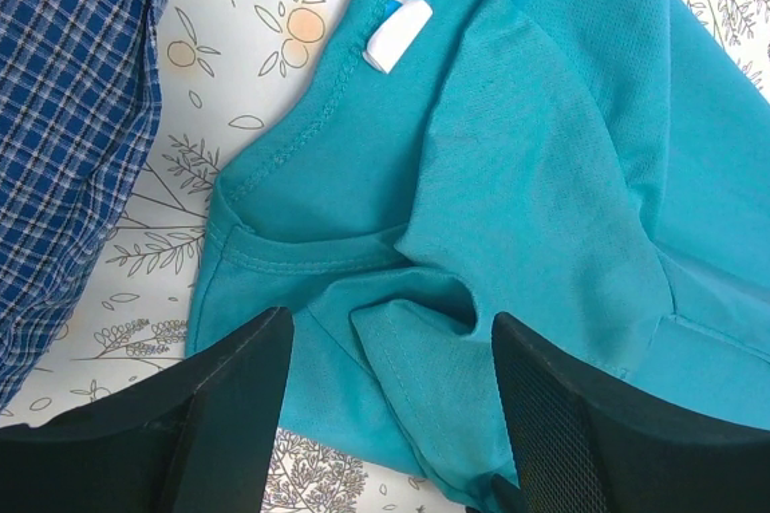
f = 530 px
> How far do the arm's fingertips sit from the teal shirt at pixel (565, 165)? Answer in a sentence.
The teal shirt sits 0.115 m from the gripper's fingertips.
